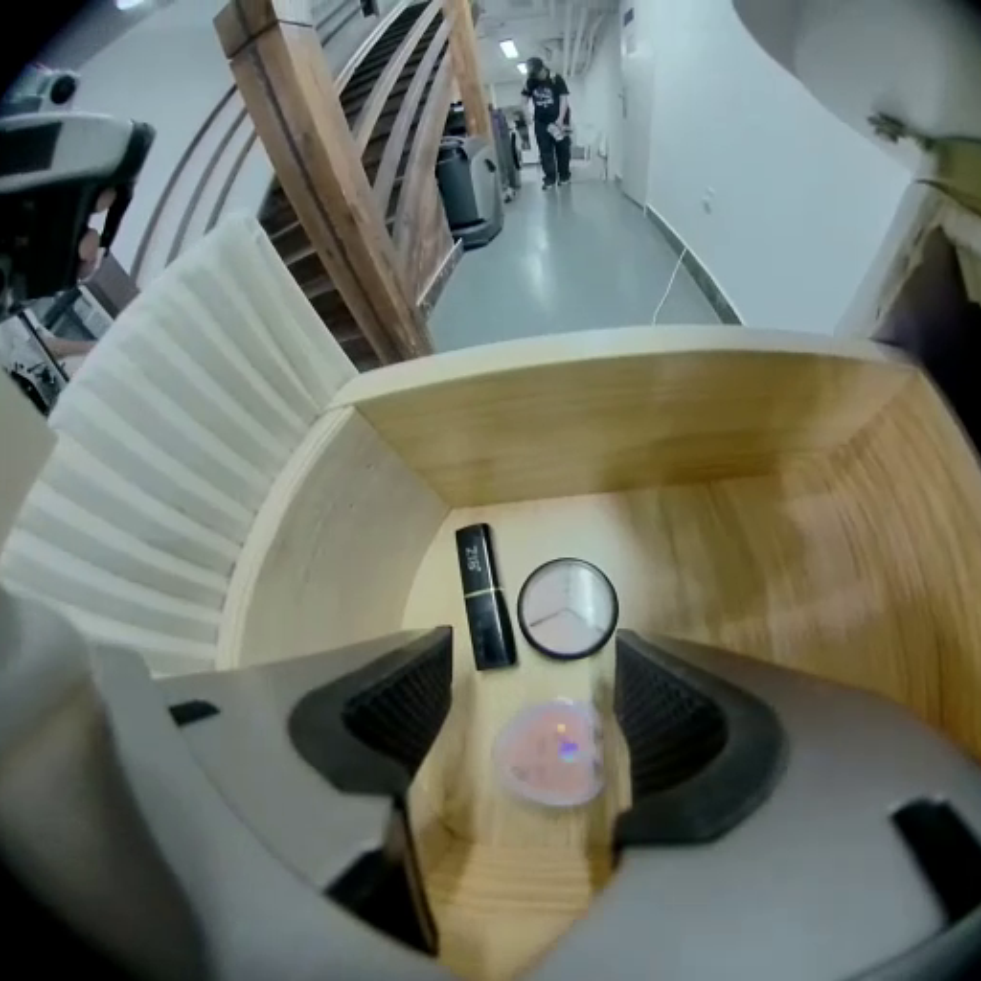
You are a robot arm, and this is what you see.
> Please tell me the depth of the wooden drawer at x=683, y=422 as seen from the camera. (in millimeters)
117 mm
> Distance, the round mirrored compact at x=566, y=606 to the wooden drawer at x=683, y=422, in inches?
4.1 in
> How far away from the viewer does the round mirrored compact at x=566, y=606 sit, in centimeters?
14.0 cm
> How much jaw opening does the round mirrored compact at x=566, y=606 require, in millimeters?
51 mm
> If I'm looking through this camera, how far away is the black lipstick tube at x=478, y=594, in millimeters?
146 mm
